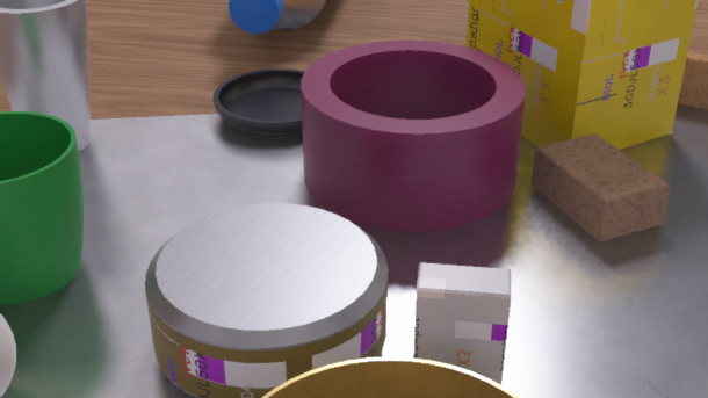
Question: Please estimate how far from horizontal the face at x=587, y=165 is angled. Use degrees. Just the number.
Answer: 0

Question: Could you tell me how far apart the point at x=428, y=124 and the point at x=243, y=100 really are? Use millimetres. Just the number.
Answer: 158

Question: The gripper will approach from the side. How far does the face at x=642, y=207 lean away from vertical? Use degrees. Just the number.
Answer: 0

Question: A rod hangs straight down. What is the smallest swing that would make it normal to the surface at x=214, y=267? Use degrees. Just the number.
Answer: 0

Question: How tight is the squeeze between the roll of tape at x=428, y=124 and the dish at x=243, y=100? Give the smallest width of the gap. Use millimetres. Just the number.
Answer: 11

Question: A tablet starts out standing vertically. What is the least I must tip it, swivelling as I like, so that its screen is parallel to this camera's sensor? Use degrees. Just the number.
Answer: 31

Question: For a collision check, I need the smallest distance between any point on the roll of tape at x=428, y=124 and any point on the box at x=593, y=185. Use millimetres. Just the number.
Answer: 7

